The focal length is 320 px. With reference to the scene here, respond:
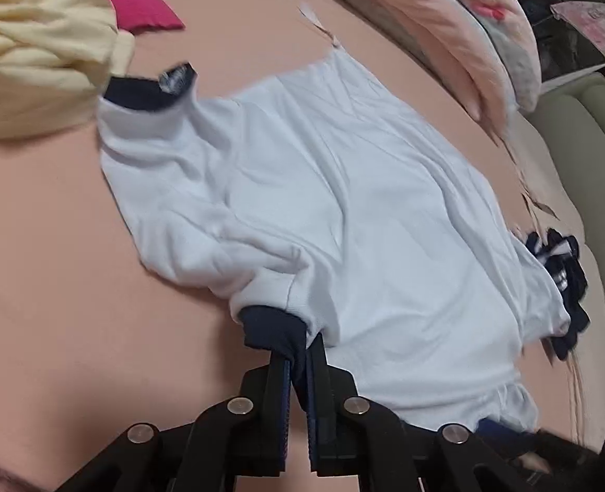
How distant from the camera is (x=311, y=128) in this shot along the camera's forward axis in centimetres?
23.1

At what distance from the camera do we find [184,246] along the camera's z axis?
14.3cm

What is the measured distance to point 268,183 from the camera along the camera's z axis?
18.7 centimetres

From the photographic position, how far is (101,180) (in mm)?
158

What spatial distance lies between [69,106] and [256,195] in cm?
14.3

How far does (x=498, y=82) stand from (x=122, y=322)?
82.2cm

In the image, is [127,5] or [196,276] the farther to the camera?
[127,5]

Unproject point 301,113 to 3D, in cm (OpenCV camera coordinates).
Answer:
(-0.1, -10.5, 24.1)

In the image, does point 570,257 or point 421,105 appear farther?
point 421,105

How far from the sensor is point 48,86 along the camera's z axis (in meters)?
0.130

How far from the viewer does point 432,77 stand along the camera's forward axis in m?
0.644

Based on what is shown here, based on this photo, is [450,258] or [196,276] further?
[450,258]

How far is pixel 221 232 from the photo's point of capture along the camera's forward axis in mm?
154

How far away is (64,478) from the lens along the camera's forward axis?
86mm

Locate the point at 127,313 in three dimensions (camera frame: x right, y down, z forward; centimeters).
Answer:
(-8.7, 3.3, 14.0)

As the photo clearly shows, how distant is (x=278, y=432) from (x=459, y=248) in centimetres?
23.7

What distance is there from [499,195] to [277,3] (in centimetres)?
51.7

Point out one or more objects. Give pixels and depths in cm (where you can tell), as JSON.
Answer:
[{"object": "pink bed", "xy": [12, 267]}, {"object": "white shirt", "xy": [352, 235], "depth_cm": 20.1}, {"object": "navy sleeve cuff", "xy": [274, 328], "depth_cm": 10.7}]
